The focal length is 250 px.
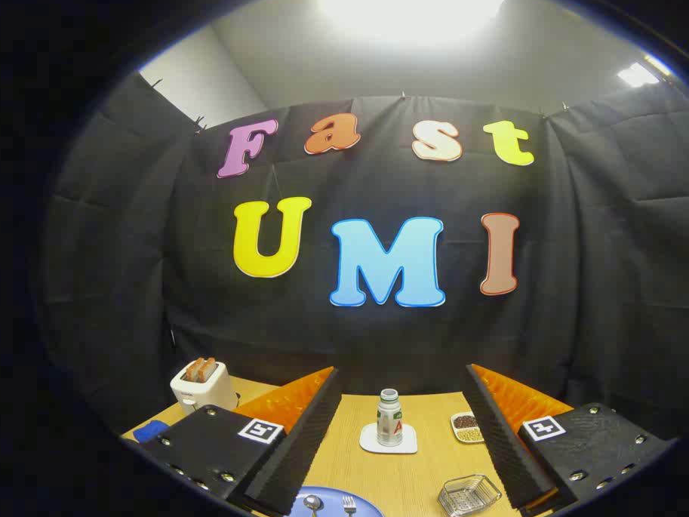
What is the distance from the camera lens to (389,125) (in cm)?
78.7

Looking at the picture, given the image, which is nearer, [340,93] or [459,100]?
[459,100]

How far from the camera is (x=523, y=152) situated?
2.252 feet

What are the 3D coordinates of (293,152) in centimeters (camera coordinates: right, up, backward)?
(-21.1, 44.8, -84.3)

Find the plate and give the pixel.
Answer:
[370, 512]

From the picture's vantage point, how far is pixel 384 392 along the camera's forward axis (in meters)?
0.437

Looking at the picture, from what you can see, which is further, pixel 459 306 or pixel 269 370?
pixel 269 370

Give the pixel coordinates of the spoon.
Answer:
[314, 506]

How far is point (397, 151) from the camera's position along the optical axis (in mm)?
771

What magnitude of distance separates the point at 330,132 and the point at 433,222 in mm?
553

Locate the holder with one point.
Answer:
(469,495)

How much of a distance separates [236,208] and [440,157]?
0.758 m

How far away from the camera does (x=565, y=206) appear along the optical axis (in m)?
0.603

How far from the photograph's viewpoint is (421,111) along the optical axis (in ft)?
2.550

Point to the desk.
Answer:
(400, 475)

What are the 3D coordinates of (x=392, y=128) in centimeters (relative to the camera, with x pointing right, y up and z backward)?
(14.1, 55.1, -78.5)

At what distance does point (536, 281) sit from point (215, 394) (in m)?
1.028

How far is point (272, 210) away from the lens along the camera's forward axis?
0.826 m

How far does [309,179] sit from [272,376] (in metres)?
0.798

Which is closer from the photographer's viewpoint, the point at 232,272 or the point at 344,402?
the point at 344,402

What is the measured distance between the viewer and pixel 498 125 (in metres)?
0.715
